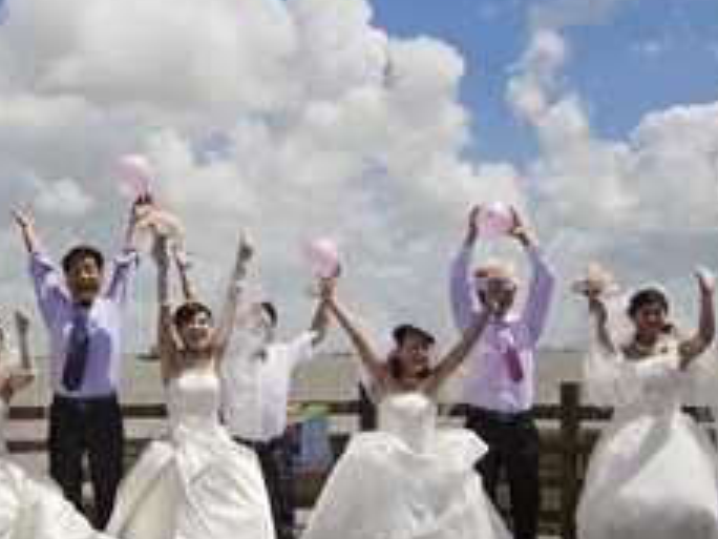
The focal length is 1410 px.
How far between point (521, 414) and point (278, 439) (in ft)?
5.74

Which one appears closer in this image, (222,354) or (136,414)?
(222,354)

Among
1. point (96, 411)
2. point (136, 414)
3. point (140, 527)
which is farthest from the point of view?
point (136, 414)

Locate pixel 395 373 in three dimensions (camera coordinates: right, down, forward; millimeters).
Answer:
(190, 588, 8141)

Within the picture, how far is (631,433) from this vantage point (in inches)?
343

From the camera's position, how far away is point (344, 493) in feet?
25.4

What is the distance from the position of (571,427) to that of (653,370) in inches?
187

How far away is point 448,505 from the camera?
25.4 feet

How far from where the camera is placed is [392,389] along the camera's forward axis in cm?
812

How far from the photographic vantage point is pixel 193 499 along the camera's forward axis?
7.48 meters

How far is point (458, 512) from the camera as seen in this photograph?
7754 millimetres

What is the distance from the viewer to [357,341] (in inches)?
327

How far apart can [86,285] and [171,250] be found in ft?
2.86

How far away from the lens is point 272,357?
9034mm

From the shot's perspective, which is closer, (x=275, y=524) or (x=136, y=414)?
(x=275, y=524)

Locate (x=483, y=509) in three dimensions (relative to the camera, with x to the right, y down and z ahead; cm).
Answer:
(65, 130, 790)

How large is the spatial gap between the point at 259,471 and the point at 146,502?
2.25 ft

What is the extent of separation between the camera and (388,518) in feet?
25.0

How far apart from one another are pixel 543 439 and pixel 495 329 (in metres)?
4.65

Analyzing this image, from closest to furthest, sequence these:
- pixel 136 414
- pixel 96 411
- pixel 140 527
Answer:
1. pixel 140 527
2. pixel 96 411
3. pixel 136 414

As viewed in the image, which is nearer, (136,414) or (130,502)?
(130,502)

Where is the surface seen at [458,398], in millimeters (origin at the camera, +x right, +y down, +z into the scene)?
(602, 812, 9137)

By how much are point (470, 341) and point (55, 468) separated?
9.18 ft
